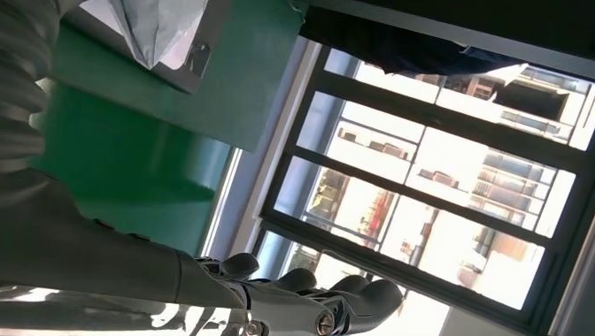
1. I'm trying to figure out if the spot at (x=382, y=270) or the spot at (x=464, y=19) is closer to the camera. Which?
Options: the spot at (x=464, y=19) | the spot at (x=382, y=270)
the spot at (x=464, y=19)
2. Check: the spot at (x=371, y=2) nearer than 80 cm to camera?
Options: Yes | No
Yes
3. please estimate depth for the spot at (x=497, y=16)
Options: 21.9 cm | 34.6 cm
34.6 cm
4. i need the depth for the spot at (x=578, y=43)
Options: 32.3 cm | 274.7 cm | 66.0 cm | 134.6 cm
32.3 cm
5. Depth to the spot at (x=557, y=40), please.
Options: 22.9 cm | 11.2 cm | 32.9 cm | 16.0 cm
32.9 cm
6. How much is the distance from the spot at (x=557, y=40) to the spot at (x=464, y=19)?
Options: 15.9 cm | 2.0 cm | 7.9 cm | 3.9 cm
7.9 cm
